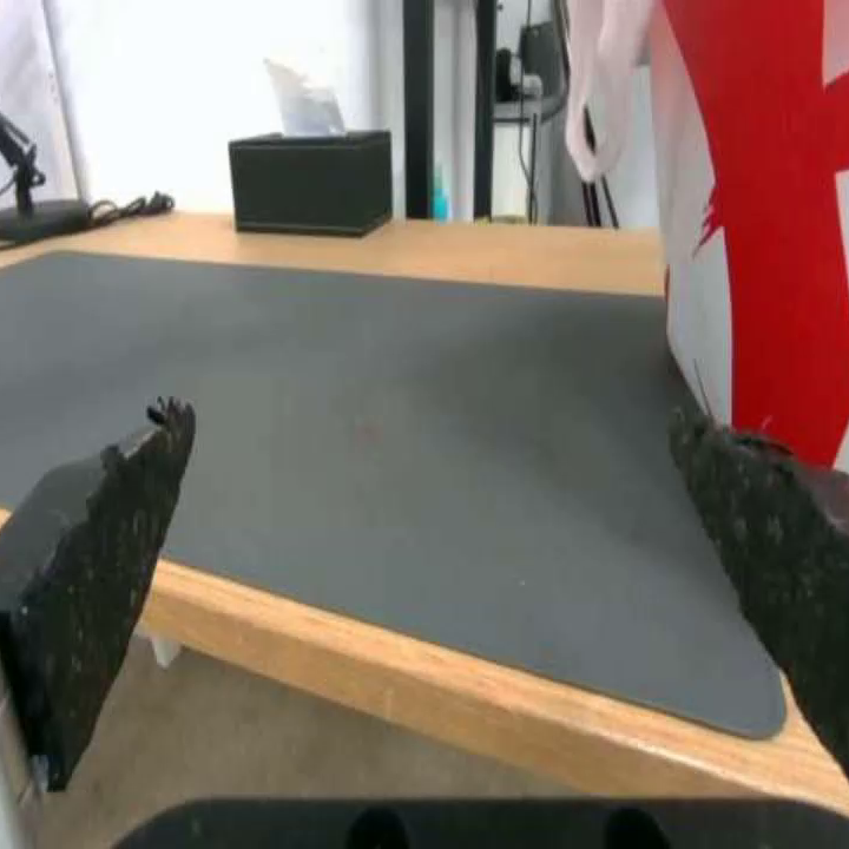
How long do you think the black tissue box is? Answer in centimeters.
roughly 22.4 cm
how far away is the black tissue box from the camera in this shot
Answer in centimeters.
roughly 76.9 cm
